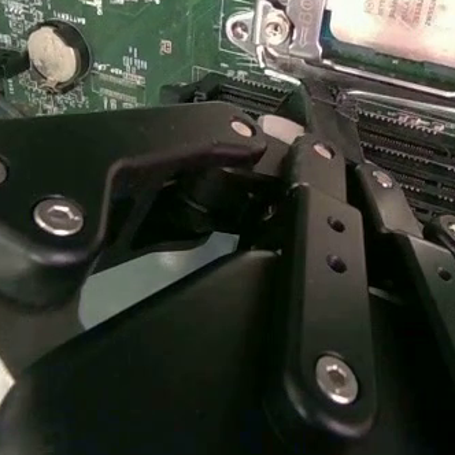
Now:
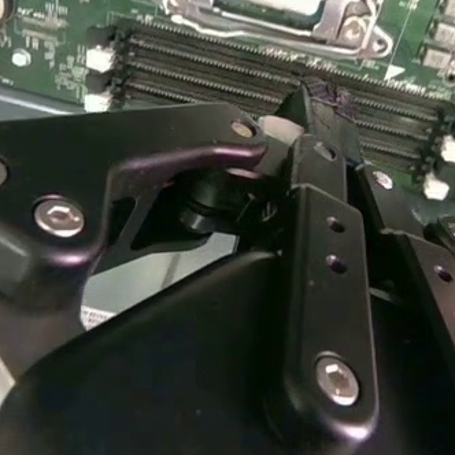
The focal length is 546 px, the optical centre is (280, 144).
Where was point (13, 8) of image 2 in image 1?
[88, 63]
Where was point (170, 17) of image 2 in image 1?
[267, 72]
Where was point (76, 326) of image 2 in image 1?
on the gripper
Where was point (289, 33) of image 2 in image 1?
[432, 94]
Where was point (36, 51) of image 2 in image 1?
hidden
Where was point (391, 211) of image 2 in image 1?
on the gripper
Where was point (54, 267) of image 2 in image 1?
on the gripper
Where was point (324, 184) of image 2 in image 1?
on the gripper
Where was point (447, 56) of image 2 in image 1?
out of view
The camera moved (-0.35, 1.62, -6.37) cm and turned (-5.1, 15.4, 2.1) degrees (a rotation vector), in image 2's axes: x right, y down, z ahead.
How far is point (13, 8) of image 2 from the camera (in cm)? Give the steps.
Match in image 1: (88, 63)
Lens distortion: small
Corrected for the turn = (88, 63) rotated by (5.1, -15.4, -2.1) degrees = (-110, 7)
Parallax in x = -110 - 13 = -123 px
Pixels from centre = -110 - 280 = -390 px
Depth = (focal length * move right - pixels from centre * move ahead) / parallax = (546 * (-0.35) - (-390) * (-6.37)) / (-123) = (-191.1 - 2484.3) / (-123) = -2675.4 / (-123) = 21.8 cm
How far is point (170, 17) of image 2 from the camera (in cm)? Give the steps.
Match in image 1: (267, 72)
Lens distortion: small
Corrected for the turn = (267, 72) rotated by (5.1, -15.4, -2.1) degrees = (110, 20)
Parallax in x = 110 - 170 = -60 px
Pixels from centre = 110 - 280 = -170 px
Depth = (focal length * move right - pixels from centre * move ahead) / parallax = (546 * (-0.35) - (-170) * (-6.37)) / (-60) = (-191.1 - 1082.9) / (-60) = -1274 / (-60) = 21.2 cm
